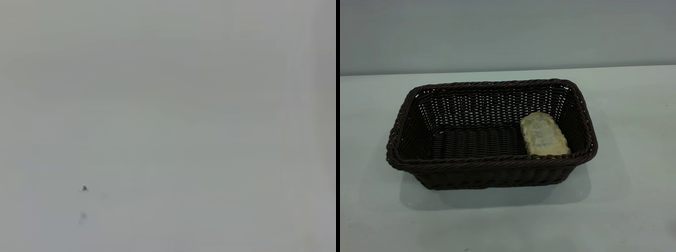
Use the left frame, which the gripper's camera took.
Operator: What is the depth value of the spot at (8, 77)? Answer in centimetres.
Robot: 58.4 centimetres
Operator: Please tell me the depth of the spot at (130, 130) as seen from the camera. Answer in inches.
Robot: 22.2 inches
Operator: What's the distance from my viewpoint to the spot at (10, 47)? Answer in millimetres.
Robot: 595 millimetres
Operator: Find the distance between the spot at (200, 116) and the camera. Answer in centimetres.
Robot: 56.8 centimetres
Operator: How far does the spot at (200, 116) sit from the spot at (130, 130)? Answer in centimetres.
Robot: 5.3 centimetres
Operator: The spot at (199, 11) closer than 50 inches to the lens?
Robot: yep
